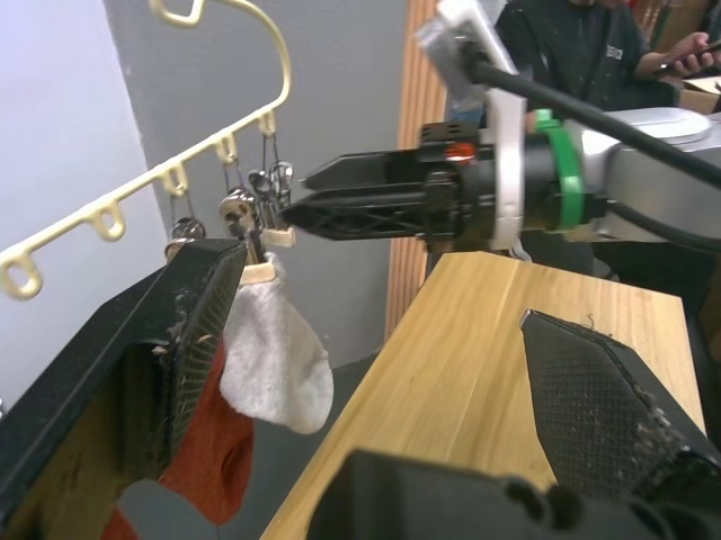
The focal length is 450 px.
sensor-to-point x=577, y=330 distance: 0.09 metres.
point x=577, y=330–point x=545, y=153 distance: 0.12 metres.
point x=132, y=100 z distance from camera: 0.89 metres.
